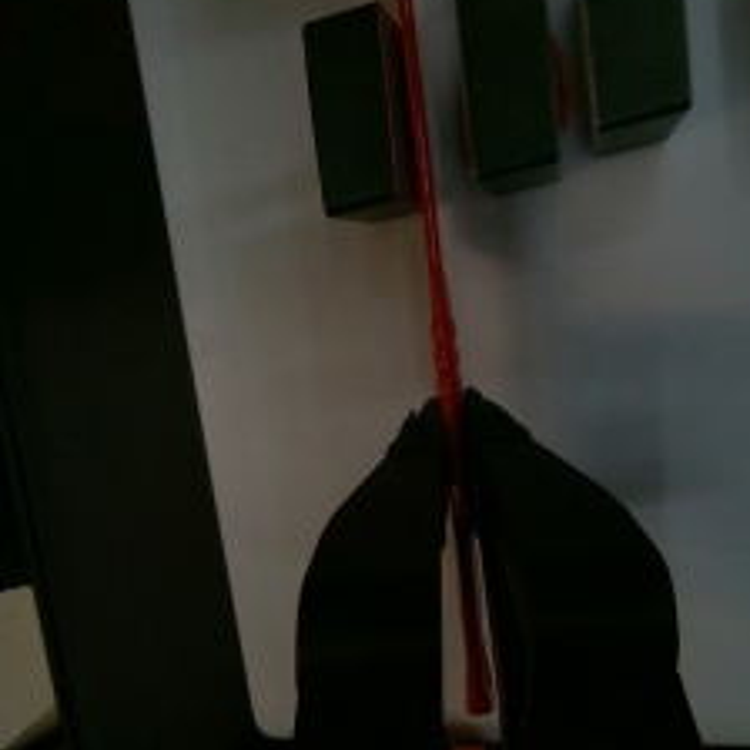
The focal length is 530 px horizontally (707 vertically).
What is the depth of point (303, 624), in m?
0.072
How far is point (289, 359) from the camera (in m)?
0.190
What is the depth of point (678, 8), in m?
0.111
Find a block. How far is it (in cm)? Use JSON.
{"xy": [631, 1], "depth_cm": 11.3}
